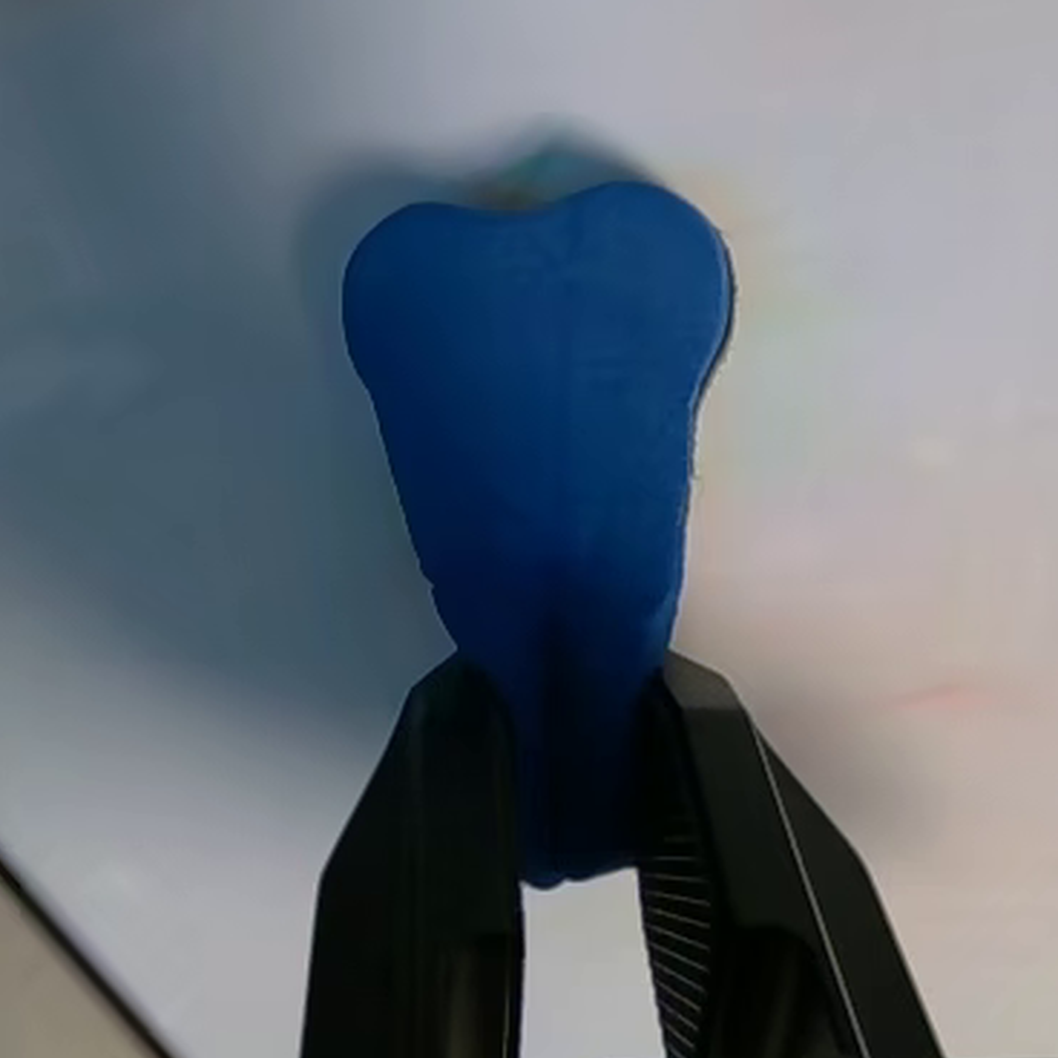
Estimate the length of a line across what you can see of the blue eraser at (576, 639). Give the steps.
True size ≈ 7.1 cm
Edges: (527, 210), (603, 873)
Size in the image = √((603 - 527)² + (873 - 210)²) = 667 px
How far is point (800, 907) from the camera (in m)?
0.090
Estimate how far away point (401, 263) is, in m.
0.109
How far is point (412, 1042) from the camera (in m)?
0.076
